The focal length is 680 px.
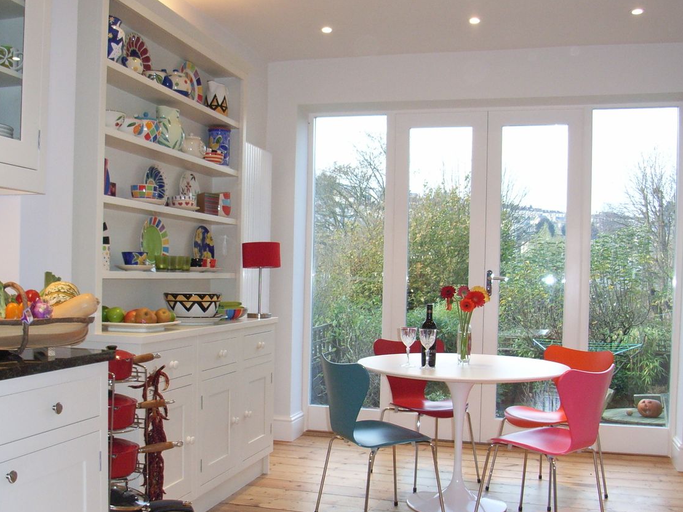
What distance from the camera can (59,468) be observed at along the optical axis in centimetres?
195

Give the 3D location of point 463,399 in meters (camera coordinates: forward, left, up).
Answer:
(3.45, -0.62, -0.73)

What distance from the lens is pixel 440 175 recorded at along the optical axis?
16.8ft

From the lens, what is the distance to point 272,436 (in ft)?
15.0

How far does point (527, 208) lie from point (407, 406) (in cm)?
187

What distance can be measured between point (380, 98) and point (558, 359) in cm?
223

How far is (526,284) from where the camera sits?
496 centimetres

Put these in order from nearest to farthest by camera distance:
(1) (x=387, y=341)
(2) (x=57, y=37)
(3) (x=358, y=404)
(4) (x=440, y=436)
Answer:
(2) (x=57, y=37), (3) (x=358, y=404), (1) (x=387, y=341), (4) (x=440, y=436)

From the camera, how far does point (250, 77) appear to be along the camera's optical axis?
192 inches

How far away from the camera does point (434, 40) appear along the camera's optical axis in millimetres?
4635

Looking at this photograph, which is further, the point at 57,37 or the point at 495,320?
the point at 495,320

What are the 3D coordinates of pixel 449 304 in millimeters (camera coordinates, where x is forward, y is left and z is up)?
(3674, -582, -265)

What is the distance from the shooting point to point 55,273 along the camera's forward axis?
105 inches

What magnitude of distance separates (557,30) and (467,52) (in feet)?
2.21

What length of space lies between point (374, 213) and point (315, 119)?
88 centimetres

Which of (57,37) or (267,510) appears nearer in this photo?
(57,37)

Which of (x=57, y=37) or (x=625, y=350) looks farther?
(x=625, y=350)

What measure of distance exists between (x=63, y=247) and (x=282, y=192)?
2.56 meters

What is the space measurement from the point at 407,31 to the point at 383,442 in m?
2.67

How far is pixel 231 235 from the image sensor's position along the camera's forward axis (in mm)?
4163

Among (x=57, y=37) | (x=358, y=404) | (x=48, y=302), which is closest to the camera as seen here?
(x=48, y=302)

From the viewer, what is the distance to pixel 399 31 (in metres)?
4.45

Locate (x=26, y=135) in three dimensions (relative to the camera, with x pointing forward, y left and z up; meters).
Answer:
(2.41, 1.12, 0.43)
